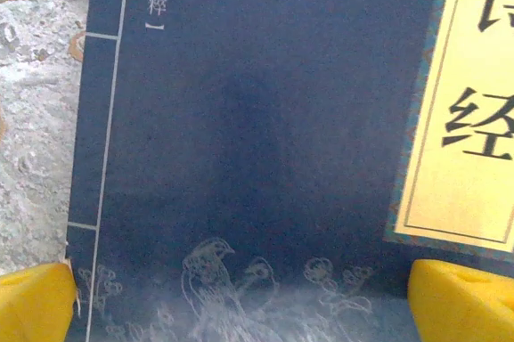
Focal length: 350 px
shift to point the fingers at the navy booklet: 0.4 centimeters right, then 5.3 centimeters up.
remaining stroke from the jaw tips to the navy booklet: 1.9 centimeters.
